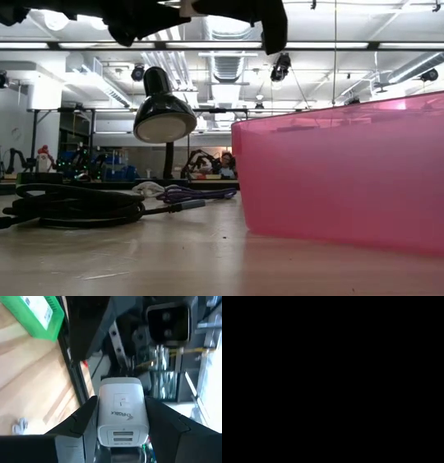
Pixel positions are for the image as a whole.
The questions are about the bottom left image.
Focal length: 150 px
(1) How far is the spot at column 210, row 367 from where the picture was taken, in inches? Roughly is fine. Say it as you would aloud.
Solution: One hundred forty-nine inches
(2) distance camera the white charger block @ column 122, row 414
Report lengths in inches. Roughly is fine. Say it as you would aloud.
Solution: Three inches
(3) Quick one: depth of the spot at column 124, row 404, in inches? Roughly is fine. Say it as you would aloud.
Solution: Four inches
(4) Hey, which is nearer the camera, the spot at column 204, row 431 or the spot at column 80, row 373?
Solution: The spot at column 204, row 431
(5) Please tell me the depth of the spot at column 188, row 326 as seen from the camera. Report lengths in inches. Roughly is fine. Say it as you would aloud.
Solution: Six inches
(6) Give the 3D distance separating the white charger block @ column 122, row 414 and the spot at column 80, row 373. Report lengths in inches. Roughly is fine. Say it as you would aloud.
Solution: Twenty-one inches
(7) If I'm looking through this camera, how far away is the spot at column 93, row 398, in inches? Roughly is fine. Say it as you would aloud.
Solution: Four inches
